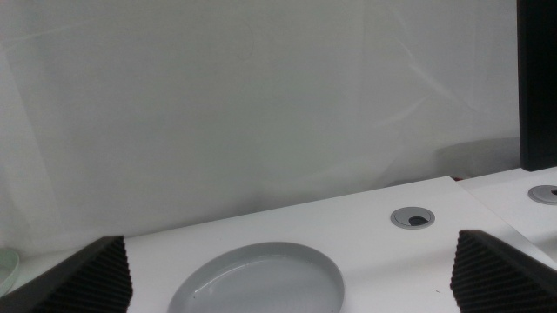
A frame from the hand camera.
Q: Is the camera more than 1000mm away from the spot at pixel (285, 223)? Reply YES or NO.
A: NO.
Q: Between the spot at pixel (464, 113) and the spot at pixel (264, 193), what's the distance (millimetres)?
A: It's about 357mm.
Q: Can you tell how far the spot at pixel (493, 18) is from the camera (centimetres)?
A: The camera is 61.1cm from the spot at pixel (493, 18).
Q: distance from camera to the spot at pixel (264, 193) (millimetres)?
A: About 638mm from the camera.
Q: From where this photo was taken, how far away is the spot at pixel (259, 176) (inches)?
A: I'd estimate 24.7in.
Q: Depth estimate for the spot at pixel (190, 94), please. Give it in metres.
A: Around 0.565m.
